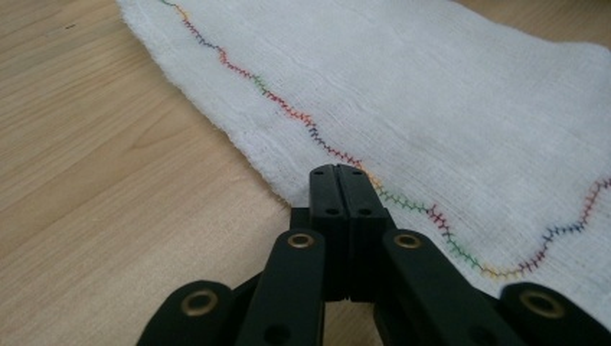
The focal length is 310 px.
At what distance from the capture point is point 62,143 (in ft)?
0.45

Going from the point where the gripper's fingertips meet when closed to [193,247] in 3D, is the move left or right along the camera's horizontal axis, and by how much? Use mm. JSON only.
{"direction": "left", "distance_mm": 50}

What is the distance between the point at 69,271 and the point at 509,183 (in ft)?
0.50

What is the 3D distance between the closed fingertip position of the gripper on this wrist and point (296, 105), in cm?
4.1

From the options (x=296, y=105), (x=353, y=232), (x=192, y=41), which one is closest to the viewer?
(x=353, y=232)

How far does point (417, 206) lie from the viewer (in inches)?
3.84

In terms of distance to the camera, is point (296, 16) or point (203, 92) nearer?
point (203, 92)

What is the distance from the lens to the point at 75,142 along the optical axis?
138 mm

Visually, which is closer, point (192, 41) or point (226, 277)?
point (226, 277)

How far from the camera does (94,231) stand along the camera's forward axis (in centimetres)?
11.6

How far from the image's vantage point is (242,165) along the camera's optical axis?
12.3 cm

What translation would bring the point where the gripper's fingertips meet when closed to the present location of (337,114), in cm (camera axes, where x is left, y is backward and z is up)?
(-0.3, -1.2, 3.1)

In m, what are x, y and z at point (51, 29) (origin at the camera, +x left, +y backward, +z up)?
(0.150, -0.183, 0.085)

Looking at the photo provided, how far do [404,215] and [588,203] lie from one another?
57 mm

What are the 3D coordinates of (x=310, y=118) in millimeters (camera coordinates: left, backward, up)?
(-2, -125, 22)

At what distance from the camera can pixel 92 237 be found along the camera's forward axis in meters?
0.12

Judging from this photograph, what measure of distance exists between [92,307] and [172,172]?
54 millimetres

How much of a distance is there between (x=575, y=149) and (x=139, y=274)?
157 millimetres

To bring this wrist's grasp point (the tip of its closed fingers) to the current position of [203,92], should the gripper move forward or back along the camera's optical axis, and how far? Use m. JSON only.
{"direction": "forward", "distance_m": 0.027}

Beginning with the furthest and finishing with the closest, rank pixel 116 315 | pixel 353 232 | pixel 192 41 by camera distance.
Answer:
1. pixel 192 41
2. pixel 116 315
3. pixel 353 232

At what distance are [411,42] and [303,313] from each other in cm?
15.2

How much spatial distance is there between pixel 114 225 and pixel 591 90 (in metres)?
0.20

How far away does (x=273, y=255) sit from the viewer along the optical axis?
0.07m

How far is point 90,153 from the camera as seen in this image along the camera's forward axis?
0.443ft

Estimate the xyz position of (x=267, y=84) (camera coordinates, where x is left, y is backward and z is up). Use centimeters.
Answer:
(1.7, -14.0, 4.0)

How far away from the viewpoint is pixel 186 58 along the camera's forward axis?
0.15 meters

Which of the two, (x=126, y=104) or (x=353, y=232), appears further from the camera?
(x=126, y=104)
